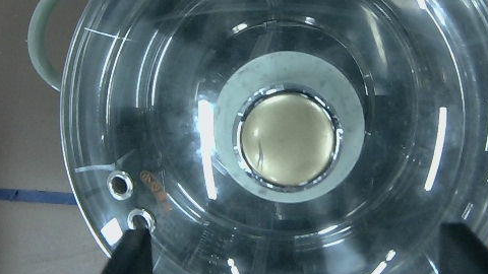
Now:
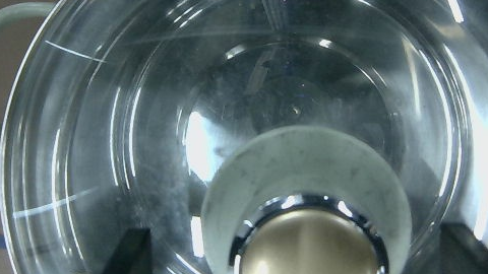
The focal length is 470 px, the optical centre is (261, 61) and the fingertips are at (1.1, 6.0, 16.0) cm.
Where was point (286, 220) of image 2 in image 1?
[272, 102]
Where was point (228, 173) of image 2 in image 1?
[232, 84]
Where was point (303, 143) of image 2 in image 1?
[286, 62]
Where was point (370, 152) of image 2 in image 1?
[334, 69]
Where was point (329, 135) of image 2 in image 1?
[306, 56]
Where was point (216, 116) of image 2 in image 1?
[222, 79]
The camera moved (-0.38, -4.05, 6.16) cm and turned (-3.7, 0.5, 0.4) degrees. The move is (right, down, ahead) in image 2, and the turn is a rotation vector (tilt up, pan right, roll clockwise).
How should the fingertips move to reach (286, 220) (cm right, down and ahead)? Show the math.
Match in image 1: (272, 102)
Lens distortion: small
Without the rotation = (272, 102) rotated by (3.7, -0.5, -0.4) degrees = (268, 71)
Parallax in y = 71 - 220 = -149 px
Pixels from centre = 71 - 61 = 10 px
Depth = (focal length × move down - pixels from centre × move ahead) / parallax = (470 × (-4.05) - 10 × 6.16) / (-149) = (-1903.5 - 61.6) / (-149) = -1965.1 / (-149) = 13.2 cm
Right of the camera = (x - centre x) × depth / focal length = (286 - 261) × 13.2 / 470 = 0.7 cm
Down from the camera = (y - centre y) × depth / focal length = (220 - 61) × 13.2 / 470 = 4.5 cm
Offset = (right, down, depth) - fingertips = (0.7, 4.5, 13.2) - (1.1, 6.0, 16.0) = (-0.4, -1.5, -2.8) cm
If I closed now, would that point be between the fingertips? maybe
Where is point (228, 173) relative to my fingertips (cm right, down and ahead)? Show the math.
Match in image 1: (232, 84)
Lens distortion: small
Without the rotation = (232, 84) rotated by (3.7, -0.5, -0.4) degrees = (228, 54)
Parallax in y = 54 - 173 = -119 px
Pixels from centre = 54 - 61 = -7 px
Depth = (focal length × move down - pixels from centre × move ahead) / parallax = (470 × (-4.05) - (-7) × 6.16) / (-119) = (-1903.5 - (-43.12)) / (-119) = -1860.38 / (-119) = 15.6 cm
Right of the camera = (x - centre x) × depth / focal length = (228 - 261) × 15.6 / 470 = -1.1 cm
Down from the camera = (y - centre y) × depth / focal length = (173 - 61) × 15.6 / 470 = 3.7 cm
Offset = (right, down, depth) - fingertips = (-1.1, 3.7, 15.6) - (1.1, 6.0, 16.0) = (-2.2, -2.3, -0.4) cm
If I closed now, would that point be between the fingertips? no
